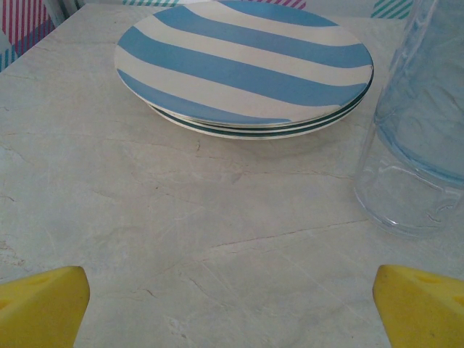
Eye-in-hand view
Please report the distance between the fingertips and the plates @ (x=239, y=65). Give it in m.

about 0.178 meters

